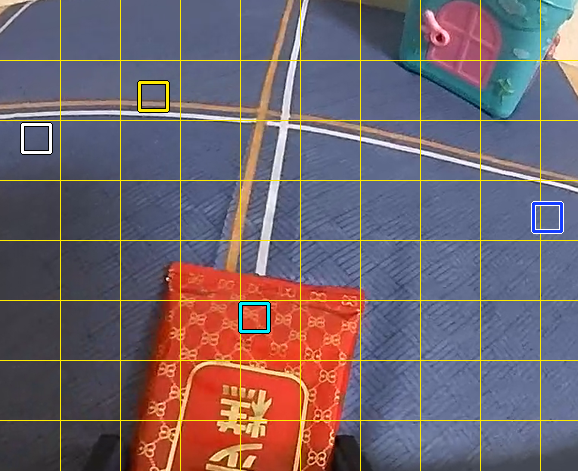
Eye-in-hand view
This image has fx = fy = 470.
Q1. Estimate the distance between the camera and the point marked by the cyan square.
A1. 5.0 inches

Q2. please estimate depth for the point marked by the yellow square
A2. 7.9 inches

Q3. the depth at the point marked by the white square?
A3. 7.1 inches

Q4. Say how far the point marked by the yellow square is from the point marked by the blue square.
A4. 7.1 inches

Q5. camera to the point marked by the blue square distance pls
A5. 7.1 inches

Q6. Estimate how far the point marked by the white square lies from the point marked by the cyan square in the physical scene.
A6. 5.1 inches

